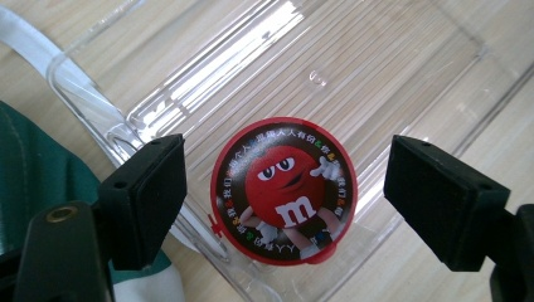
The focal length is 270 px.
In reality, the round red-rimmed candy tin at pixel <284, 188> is 5.4cm wide.
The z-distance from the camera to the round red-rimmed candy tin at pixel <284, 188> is 10.0cm.
